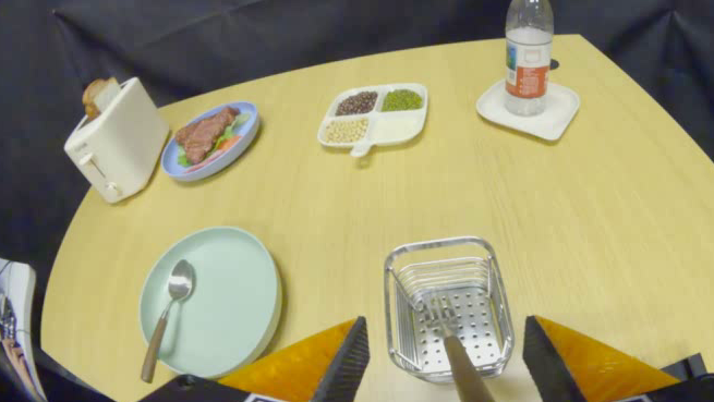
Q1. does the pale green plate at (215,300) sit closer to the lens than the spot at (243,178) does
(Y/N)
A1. Y

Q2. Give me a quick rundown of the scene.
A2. A light wood-look table holds a white toaster with bread in it, a blue plate of meat and vegetables, a divided white dish of beans, and a bottle on a white dish. Nearer the camera are a pale green plate with a spoon on it and a metal wire basket with a fork in it. Orange and black gripper fingers show at the bottom edge, and dark fabric hangs behind the table.

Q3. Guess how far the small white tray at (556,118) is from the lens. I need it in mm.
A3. 400mm

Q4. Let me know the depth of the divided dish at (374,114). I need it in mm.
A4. 506mm

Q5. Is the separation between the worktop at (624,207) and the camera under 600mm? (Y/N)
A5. Y

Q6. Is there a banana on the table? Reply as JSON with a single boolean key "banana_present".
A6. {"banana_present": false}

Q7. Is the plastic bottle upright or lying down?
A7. Upright

